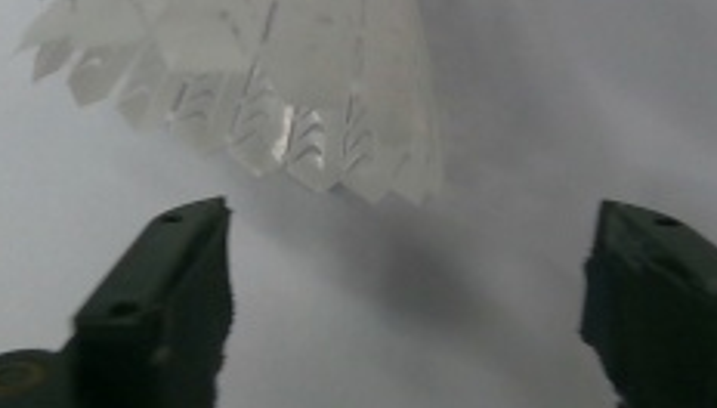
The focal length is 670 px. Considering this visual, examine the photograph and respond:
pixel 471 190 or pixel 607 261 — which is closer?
pixel 607 261

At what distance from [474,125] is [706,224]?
49 millimetres

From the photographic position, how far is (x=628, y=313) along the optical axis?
88 millimetres

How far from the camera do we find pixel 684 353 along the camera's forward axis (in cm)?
7.5

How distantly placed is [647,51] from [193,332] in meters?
0.098

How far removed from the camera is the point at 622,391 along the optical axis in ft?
0.295

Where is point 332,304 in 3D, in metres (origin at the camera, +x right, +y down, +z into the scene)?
(-0.005, 0.020, 0.136)

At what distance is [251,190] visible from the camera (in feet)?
0.436

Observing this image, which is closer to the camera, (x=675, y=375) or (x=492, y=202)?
(x=675, y=375)

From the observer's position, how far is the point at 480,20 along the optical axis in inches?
4.99

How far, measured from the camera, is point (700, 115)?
12.8 centimetres

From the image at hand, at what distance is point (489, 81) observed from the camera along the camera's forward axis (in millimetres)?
128

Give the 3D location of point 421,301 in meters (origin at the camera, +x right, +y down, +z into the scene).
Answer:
(0.013, 0.020, 0.135)

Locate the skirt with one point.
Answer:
[285,13]

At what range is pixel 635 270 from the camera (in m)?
0.087

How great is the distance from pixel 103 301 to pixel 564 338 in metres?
0.096

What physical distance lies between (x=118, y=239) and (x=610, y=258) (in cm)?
9.3

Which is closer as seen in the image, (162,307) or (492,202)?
(162,307)
